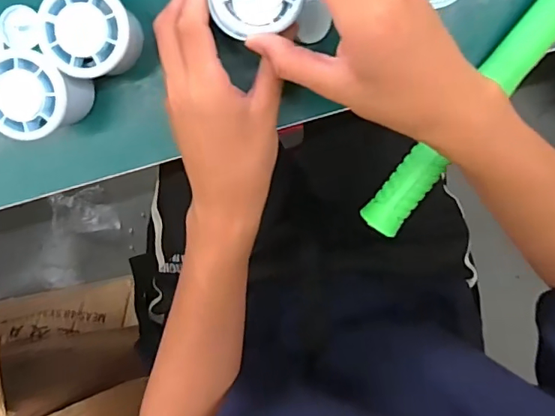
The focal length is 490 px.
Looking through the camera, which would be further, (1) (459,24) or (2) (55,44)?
(1) (459,24)

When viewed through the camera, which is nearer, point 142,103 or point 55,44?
point 55,44

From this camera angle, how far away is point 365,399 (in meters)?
0.38

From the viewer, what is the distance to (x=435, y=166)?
0.36m

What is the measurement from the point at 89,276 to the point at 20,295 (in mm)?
158

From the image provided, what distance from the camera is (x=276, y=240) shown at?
55.6 centimetres

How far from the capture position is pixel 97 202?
1099 millimetres

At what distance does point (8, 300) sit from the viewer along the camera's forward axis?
3.540 feet

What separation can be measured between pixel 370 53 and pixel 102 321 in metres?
0.90

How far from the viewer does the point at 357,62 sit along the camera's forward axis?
263 millimetres

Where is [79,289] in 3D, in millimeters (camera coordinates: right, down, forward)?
(-459, 185, 1109)

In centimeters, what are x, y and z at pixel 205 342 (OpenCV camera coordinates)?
(-5.4, 9.6, 36.0)

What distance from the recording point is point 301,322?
0.46 m

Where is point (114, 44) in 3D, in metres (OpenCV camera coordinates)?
(-0.104, -0.104, 0.296)

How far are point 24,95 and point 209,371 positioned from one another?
23.3 centimetres

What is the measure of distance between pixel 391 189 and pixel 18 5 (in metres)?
0.30

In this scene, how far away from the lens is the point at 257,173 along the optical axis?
1.050 ft

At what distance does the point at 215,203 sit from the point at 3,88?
0.15 m

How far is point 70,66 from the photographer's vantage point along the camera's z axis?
295mm

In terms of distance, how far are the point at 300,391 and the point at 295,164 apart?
305mm
